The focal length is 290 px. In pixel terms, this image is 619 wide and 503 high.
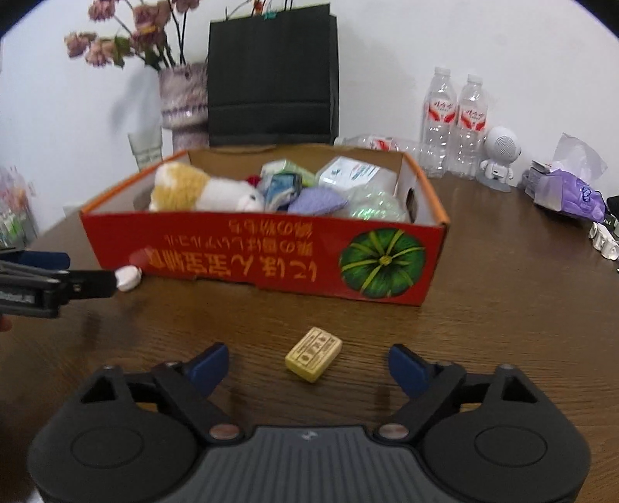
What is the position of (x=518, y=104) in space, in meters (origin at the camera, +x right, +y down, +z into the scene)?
(0.455, -0.385, 0.418)

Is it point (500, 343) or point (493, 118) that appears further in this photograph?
point (493, 118)

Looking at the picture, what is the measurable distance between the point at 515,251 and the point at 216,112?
22.91 inches

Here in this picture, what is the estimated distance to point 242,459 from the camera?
1.84 inches

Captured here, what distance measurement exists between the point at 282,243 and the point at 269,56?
45.1 centimetres

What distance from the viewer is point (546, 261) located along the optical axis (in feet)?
0.908

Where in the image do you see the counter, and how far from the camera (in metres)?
(484, 310), 0.215 metres

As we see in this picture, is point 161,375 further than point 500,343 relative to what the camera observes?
No

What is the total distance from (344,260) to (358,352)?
0.212 ft

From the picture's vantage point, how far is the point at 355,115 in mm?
553

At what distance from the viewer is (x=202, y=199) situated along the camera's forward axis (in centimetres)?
25.1

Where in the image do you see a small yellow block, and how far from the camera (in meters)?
(314,354), 0.171 meters

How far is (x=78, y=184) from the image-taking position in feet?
2.800

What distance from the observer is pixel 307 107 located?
1.514ft

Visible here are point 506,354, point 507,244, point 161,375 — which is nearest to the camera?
point 161,375

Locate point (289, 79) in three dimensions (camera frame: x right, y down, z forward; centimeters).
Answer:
(-4.0, -36.8, 43.5)

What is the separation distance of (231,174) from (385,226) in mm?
316

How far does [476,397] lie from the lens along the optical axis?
8.0 centimetres

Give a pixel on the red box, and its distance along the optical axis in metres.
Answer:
(271, 255), 0.209 metres

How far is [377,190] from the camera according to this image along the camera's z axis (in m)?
0.258
